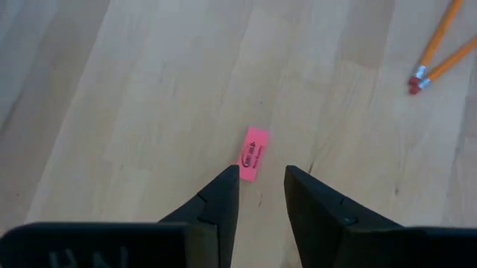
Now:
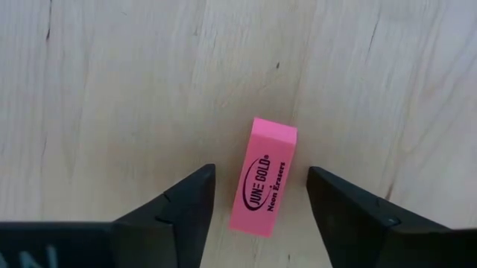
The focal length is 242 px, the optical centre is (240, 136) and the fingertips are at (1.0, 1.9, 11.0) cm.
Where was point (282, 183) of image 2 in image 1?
[260, 155]
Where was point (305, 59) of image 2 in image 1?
[273, 101]
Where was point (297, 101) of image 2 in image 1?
[269, 119]
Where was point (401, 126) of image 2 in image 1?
[316, 134]
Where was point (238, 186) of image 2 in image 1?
[240, 156]
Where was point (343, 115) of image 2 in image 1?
[290, 127]
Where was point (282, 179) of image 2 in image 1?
[260, 153]
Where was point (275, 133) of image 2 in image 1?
[258, 131]
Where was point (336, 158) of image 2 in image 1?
[286, 147]
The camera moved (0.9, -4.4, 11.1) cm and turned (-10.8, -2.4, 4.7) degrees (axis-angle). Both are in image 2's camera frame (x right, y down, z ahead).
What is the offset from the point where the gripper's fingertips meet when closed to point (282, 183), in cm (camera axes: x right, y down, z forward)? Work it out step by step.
Match in image 1: (260, 155)
Lens distortion: small
With the camera's turn undone = (260, 155) rotated by (10.8, 2.4, -4.7) degrees = (270, 107)
Disparity in y = 107 - 183 = -76 px
Pixels from centre = 107 - 136 = -29 px
Depth = (focal length × move down - pixels from centre × move ahead) / disparity = (242 × (-4.4) - (-29) × 11.1) / (-76) = (-1064.8 - (-321.9)) / (-76) = -742.9 / (-76) = 9.8 cm
Right of the camera = (x - centre x) × depth / focal length = (282 - 240) × 9.8 / 242 = 1.7 cm
Down from the camera = (y - centre y) × depth / focal length = (183 - 136) × 9.8 / 242 = 1.9 cm
Offset = (right, down, depth) - fingertips = (1.7, 1.9, 9.8) - (1.0, 1.9, 11.0) = (0.7, 0.0, -1.2) cm
If I closed now, would that point be between the fingertips? yes
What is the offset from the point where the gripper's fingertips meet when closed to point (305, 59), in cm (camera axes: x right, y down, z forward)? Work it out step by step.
Match in image 1: (273, 101)
Lens distortion: small
With the camera's turn undone = (273, 101) rotated by (10.8, 2.4, -4.7) degrees = (280, 49)
Disparity in x = 280 - 305 = -25 px
Pixels from centre = 280 - 240 = 40 px
Depth = (focal length × move right - pixels from centre × move ahead) / disparity = (242 × 0.9 - 40 × 11.1) / (-25) = (217.8 - 444) / (-25) = -226.2 / (-25) = 9.0 cm
Right of the camera = (x - centre x) × depth / focal length = (305 - 240) × 9.0 / 242 = 2.4 cm
Down from the camera = (y - centre y) × depth / focal length = (59 - 136) × 9.0 / 242 = -2.9 cm
Offset = (right, down, depth) - fingertips = (2.4, -2.9, 9.0) - (1.0, 1.9, 11.0) = (1.4, -4.8, -2.0) cm
If I closed now, would that point be between the fingertips? no
